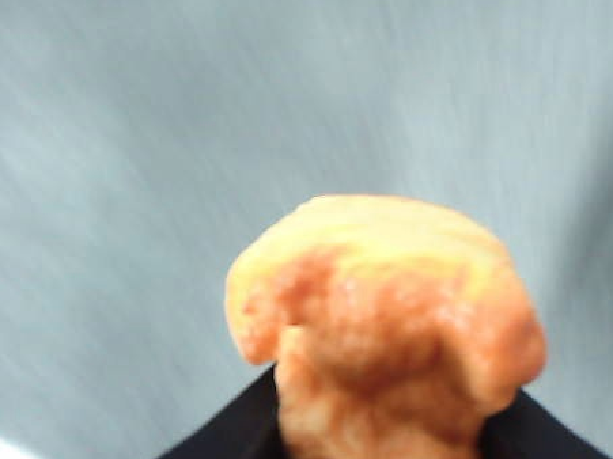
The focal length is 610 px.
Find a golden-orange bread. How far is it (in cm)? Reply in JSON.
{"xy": [390, 311], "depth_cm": 8.0}
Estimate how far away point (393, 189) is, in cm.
30.1
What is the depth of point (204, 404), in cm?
30.7
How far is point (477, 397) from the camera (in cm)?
8.2
